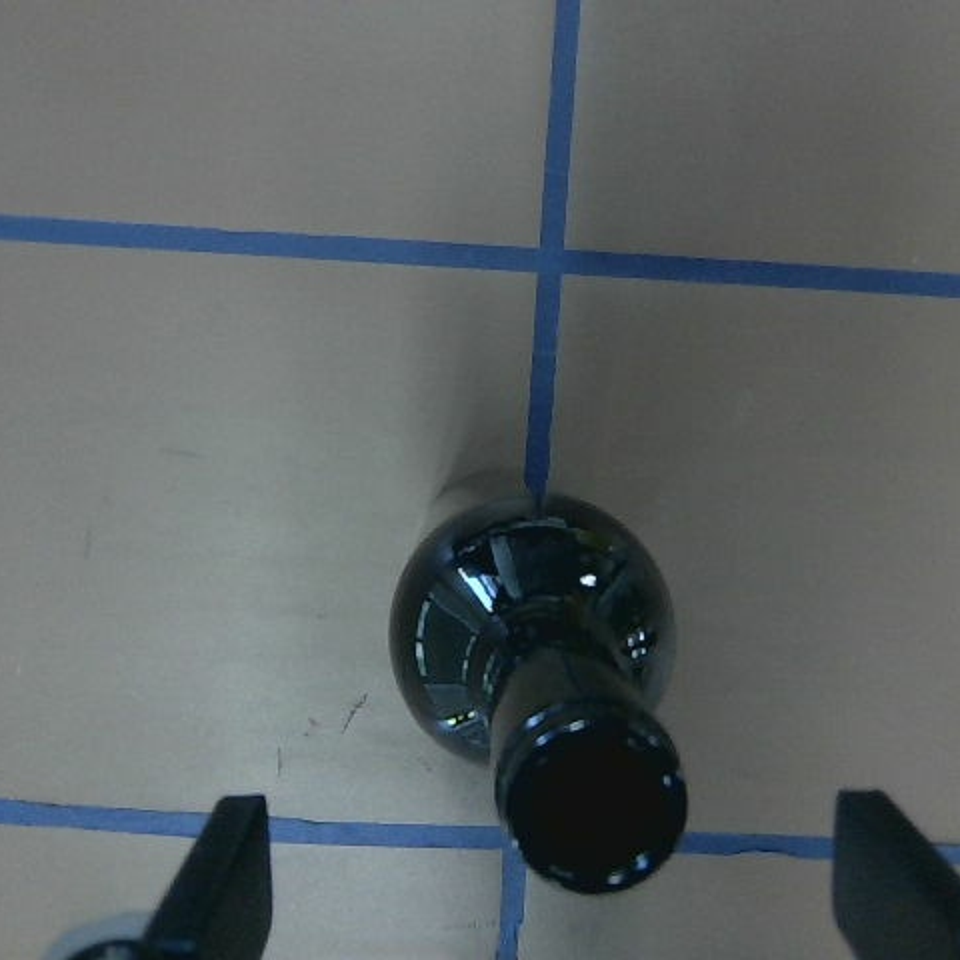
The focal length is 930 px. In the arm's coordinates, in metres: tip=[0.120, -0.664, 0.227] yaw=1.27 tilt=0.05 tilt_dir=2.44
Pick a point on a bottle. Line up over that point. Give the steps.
Bottle: at (515, 695)
Going straight down, the gripper lands at: (545, 814)
Error right in the image ≈ -0.005 m
Error up in the image ≈ 0.023 m
Image right, in the arm's axes = (cos(yaw), sin(yaw)) = (cos(1.27), sin(1.27)) = (0.296, 0.955)
Image up, in the arm's axes = (-sin(yaw), cos(yaw)) = (-0.955, 0.296)
Move = error right · image right + error up · image up = -0.005 · (0.296, 0.955) + 0.023 · (-0.955, 0.296) = (-0.023, 0.002) m
New position = tip + move = (0.120, -0.664) + (-0.023, 0.002) = (0.097, -0.662) m
Distance to move = √((-0.023)² + 0.002²) = 0.023 m
Lined up to begin with (within 0.02 m)? 0.023 ≥ 0.02, so no
